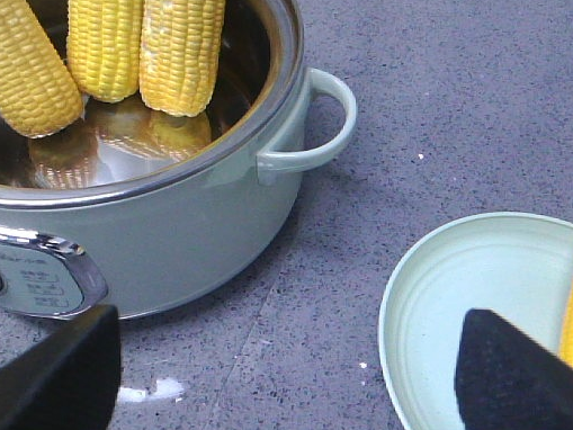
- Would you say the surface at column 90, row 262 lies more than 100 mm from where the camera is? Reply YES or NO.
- YES
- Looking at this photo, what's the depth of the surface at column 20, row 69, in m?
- 0.327 m
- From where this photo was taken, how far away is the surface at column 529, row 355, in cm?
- 9.7 cm
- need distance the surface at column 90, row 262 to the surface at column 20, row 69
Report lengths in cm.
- 13.6 cm
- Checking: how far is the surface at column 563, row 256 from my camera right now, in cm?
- 37.1 cm
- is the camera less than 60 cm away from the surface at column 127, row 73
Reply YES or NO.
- YES
